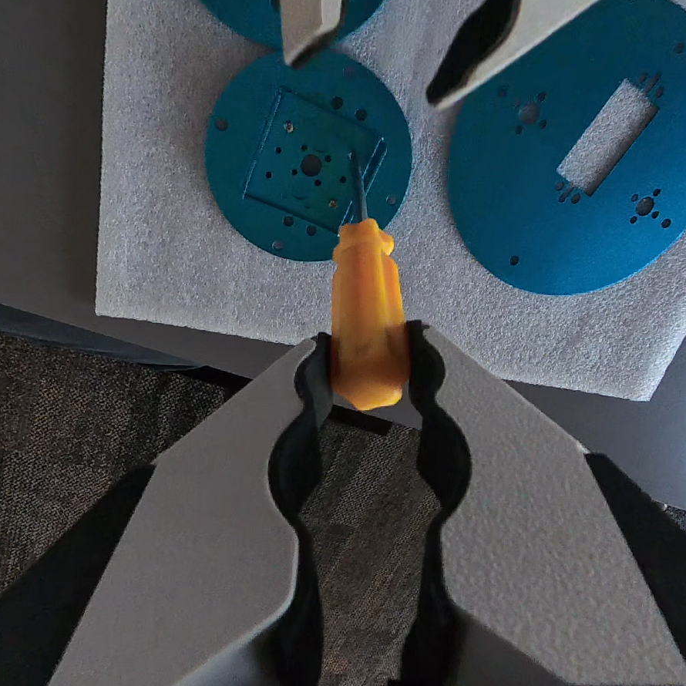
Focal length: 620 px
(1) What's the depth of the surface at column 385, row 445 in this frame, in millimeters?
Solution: Close to 1212 millimeters.
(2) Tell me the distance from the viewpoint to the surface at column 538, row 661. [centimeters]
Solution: About 6.2 centimeters from the camera.
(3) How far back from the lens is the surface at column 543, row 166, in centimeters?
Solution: Depth: 26.0 centimeters.
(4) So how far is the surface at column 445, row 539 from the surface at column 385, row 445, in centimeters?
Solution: ~115.2 centimeters
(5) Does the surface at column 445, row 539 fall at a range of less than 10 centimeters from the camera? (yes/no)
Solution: Yes.
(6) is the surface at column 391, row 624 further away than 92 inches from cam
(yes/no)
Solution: No.
